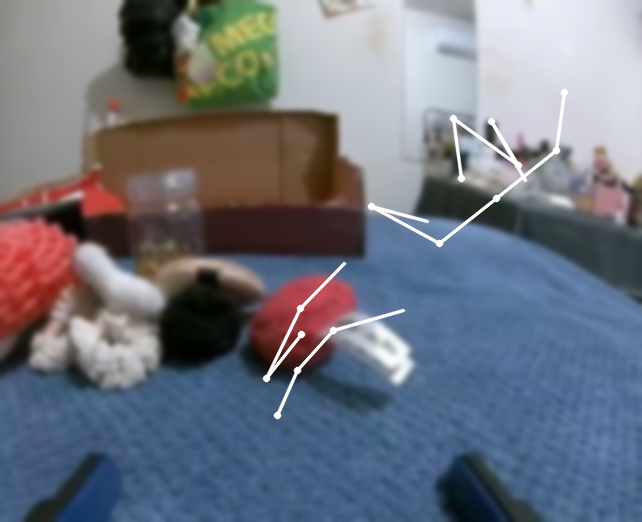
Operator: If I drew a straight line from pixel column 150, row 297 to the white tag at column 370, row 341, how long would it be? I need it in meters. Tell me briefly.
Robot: 0.087m or so.
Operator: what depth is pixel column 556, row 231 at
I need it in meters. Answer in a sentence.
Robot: Pixel column 556, row 231 sits about 0.802m away.
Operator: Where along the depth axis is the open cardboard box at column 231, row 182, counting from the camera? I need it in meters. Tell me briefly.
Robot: Somewhere near 0.543m.
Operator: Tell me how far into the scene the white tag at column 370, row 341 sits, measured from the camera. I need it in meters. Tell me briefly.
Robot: Close to 0.129m.
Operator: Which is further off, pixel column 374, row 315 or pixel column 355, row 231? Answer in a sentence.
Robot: Pixel column 355, row 231 sits farther back.
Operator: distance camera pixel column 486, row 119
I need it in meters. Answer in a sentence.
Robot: Pixel column 486, row 119 sits about 1.384m away.
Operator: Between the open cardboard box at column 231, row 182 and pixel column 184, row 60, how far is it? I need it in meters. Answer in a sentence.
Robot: That's roughly 0.851m.
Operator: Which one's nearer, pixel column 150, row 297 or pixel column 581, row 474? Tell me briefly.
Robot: pixel column 581, row 474
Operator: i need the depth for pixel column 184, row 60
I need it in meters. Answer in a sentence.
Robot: I'd estimate 1.113m.
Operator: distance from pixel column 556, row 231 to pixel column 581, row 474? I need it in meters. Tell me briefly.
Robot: About 0.856m apart.
